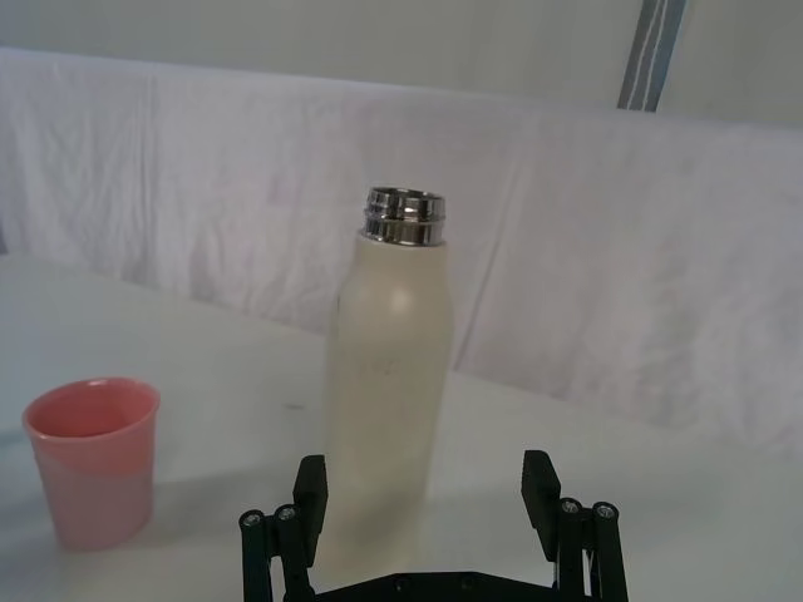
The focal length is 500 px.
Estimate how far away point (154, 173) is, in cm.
73.7
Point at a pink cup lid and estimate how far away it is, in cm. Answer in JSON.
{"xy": [95, 462], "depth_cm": 26.4}
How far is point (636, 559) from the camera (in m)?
0.334
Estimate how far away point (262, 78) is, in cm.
64.6
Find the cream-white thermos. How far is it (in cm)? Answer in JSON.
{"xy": [392, 378], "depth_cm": 23.7}
